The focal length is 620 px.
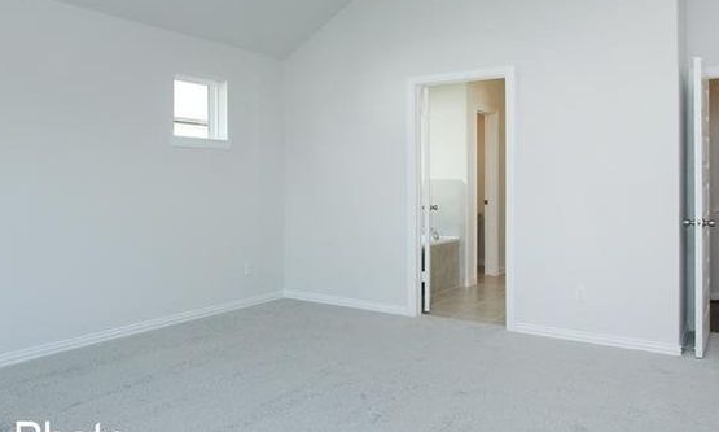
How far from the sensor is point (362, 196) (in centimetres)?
583

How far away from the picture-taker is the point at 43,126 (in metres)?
4.05

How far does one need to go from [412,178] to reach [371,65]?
1133mm

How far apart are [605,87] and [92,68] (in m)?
3.78

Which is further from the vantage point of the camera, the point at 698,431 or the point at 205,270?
the point at 205,270

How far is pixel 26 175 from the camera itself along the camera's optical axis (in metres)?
3.97

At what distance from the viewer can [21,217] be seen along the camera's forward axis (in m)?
3.96

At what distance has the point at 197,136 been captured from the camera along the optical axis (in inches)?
215

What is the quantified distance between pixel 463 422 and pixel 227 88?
369 centimetres

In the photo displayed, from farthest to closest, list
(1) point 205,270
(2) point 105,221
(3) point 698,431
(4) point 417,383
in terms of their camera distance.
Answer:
(1) point 205,270 > (2) point 105,221 > (4) point 417,383 > (3) point 698,431

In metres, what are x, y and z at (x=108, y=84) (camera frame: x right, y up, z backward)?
(-1.92, 1.00, -4.49)

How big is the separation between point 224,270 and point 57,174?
1.88 m

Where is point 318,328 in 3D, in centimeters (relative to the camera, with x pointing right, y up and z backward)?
(-35, -89, -505)

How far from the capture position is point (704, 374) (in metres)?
4.08

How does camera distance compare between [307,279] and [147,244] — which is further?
[307,279]

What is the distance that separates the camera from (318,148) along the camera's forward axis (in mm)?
6066

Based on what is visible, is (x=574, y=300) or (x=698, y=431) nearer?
(x=698, y=431)

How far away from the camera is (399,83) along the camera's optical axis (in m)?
5.56

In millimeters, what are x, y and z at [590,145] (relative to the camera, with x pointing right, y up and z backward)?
(1684, 533, -4740)

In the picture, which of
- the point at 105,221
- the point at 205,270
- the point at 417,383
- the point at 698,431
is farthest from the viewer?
the point at 205,270

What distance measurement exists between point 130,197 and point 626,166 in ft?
12.1

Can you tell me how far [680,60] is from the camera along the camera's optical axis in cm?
454

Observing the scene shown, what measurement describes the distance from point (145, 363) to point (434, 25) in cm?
358
